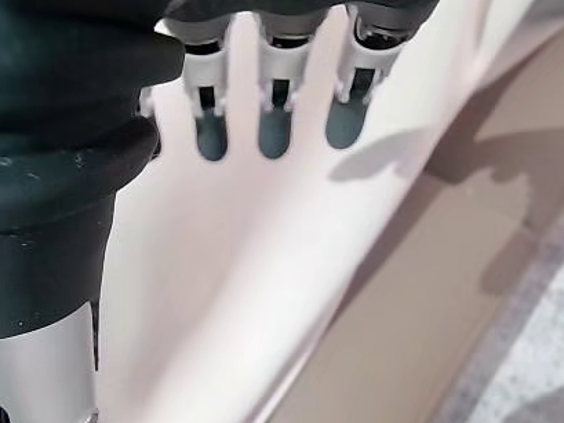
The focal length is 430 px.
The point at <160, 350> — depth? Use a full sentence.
The estimated depth of the point at <160, 350> from the camera is 20.7 cm.

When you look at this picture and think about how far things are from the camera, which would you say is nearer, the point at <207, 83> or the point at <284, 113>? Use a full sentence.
Looking at the point at <207, 83> and the point at <284, 113>, the camera sits closer to the point at <207, 83>.

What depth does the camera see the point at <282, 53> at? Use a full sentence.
The scene depth at the point at <282, 53> is 15.5 cm.

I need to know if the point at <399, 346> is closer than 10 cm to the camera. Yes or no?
no

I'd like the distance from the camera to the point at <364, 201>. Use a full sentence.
Seen from the camera, the point at <364, 201> lies at a depth of 27.0 cm.

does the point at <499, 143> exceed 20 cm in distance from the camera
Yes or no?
yes

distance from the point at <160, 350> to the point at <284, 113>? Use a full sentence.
The segment joining the point at <160, 350> and the point at <284, 113> has a length of 12.7 cm.

